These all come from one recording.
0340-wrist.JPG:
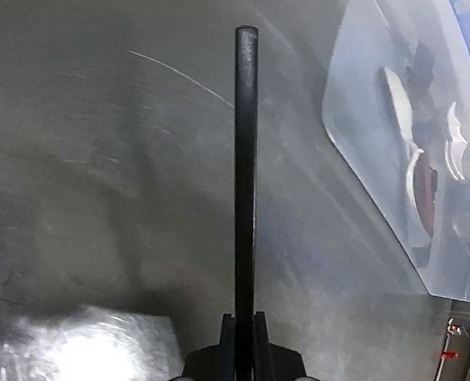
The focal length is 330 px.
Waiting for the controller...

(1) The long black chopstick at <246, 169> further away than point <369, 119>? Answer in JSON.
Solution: {"value": false}
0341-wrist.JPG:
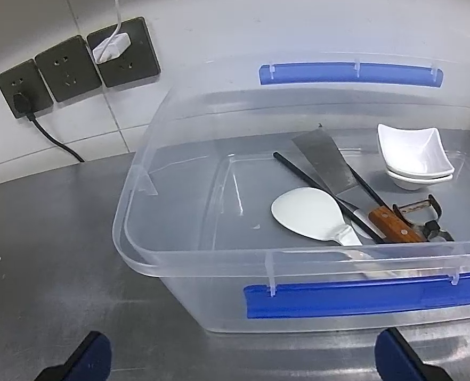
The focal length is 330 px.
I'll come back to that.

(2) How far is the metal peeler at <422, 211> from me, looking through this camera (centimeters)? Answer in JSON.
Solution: {"value_cm": 33.6}
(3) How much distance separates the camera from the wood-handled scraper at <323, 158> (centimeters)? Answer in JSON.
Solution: {"value_cm": 41.1}
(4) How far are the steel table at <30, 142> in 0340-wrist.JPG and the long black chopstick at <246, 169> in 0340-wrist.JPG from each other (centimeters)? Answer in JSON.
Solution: {"value_cm": 7.5}
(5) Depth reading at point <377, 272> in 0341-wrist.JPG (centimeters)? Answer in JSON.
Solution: {"value_cm": 16.4}
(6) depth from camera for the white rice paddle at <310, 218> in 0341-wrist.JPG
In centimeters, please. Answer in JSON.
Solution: {"value_cm": 34.7}
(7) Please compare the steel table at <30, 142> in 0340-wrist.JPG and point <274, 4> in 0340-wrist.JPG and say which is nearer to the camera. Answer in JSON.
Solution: {"value": "steel table at <30, 142> in 0340-wrist.JPG"}
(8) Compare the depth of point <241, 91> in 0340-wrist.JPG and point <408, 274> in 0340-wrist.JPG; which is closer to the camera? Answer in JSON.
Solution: {"value": "point <241, 91> in 0340-wrist.JPG"}
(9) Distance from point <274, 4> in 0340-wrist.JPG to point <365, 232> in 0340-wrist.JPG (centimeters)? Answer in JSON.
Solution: {"value_cm": 18.5}
